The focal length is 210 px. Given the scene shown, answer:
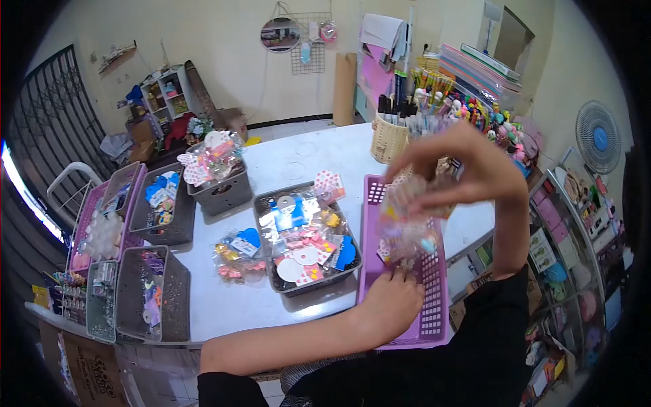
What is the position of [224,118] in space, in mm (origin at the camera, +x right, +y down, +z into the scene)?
(-1040, -864, 1966)

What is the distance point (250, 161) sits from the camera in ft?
1.436

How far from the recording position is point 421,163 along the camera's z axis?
156mm

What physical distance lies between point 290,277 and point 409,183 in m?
0.158

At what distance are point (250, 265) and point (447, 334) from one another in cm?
27.9

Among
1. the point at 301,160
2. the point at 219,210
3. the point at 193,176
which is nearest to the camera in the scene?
the point at 193,176

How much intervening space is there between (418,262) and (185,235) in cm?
38.2

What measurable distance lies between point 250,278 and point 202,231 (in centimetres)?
13.0

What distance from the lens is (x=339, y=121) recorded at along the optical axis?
2.327 metres

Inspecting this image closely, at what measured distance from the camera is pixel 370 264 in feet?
1.008

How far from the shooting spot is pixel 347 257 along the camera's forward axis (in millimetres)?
238

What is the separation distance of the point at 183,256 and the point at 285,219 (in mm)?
209

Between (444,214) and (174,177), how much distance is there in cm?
40.8

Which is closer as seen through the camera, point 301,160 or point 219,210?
point 219,210

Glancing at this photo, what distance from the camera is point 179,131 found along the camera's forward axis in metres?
1.648

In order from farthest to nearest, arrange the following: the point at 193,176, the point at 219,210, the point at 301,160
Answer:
the point at 301,160 > the point at 219,210 > the point at 193,176

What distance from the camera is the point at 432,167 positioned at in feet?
0.513

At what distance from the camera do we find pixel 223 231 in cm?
32.5

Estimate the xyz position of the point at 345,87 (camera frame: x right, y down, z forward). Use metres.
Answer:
(0.271, -1.235, 2.066)

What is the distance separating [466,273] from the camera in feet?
4.107

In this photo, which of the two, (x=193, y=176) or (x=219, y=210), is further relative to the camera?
(x=219, y=210)

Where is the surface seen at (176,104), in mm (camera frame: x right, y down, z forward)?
(-1519, -994, 1642)
